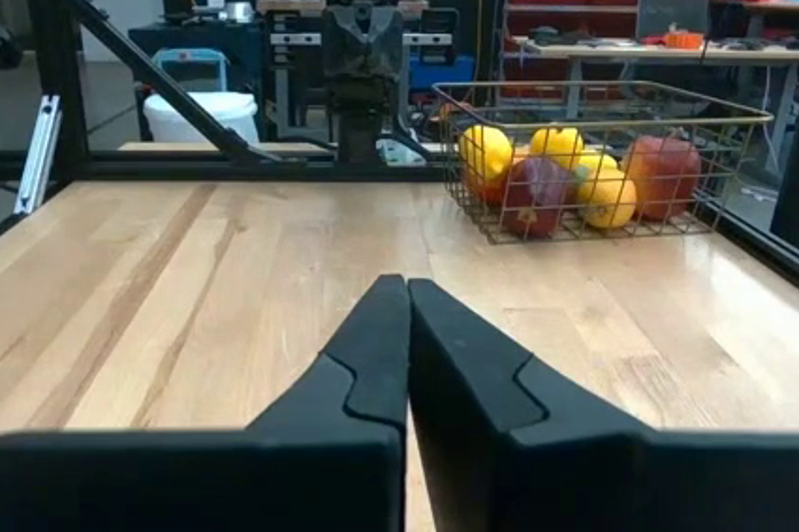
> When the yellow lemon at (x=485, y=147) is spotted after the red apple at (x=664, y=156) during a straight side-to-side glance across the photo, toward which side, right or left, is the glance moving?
left
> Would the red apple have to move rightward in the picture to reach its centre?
no
